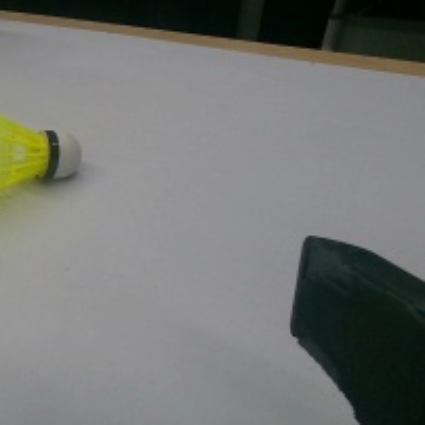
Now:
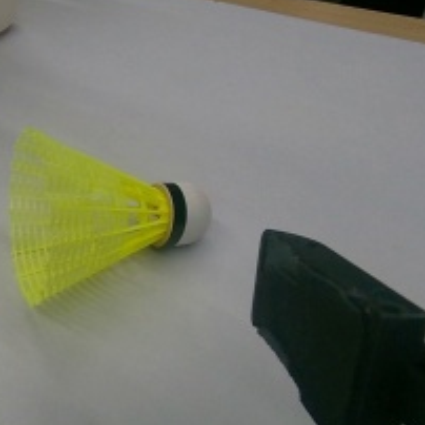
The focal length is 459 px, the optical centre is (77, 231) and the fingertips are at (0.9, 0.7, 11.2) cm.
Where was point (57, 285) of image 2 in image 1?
out of view
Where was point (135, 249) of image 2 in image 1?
[21, 177]
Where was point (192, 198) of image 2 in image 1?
[64, 140]
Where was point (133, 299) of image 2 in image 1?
[23, 212]
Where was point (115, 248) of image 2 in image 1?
[6, 172]
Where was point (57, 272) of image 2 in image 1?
out of view
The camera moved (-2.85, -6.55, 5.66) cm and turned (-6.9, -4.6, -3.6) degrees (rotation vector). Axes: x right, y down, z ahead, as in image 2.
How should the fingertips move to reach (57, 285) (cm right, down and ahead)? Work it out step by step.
Match in image 1: out of view, so can't triangulate
Depth ≈ 17.1 cm
Right of the camera = (x - centre x) × depth / focal length = (57 - 77) × 17.1 / 459 = -0.7 cm
Down from the camera = (y - centre y) × depth / focal length = (285 - 231) × 17.1 / 459 = 2.0 cm
From the fingertips = (right, down, depth) - fingertips = (-0.7, 2.0, 17.1) - (0.9, 0.7, 11.2) = (-1.6, 1.3, 5.9) cm
If I closed now, would that point be between the fingertips? no
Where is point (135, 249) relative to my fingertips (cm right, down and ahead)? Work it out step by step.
Match in image 1: (21, 177)
Lens distortion: small
Without the rotation = (21, 177) rotated by (6.9, 4.6, 3.6) degrees = (63, 118)
Disparity in y = 118 - 249 = -131 px
Pixels from centre = 118 - 231 = -113 px
Depth = (focal length × move down - pixels from centre × move ahead) / disparity = (459 × (-6.55) - (-113) × 5.66) / (-131) = (-3006.45 - (-639.58)) / (-131) = -2366.87 / (-131) = 18.1 cm
Right of the camera = (x - centre x) × depth / focal length = (135 - 77) × 18.1 / 459 = 2.3 cm
Down from the camera = (y - centre y) × depth / focal length = (249 - 231) × 18.1 / 459 = 0.7 cm
From the fingertips = (right, down, depth) - fingertips = (2.3, 0.7, 18.1) - (0.9, 0.7, 11.2) = (1.4, 0.0, 6.9) cm
If I closed now, would that point be between the fingertips? no
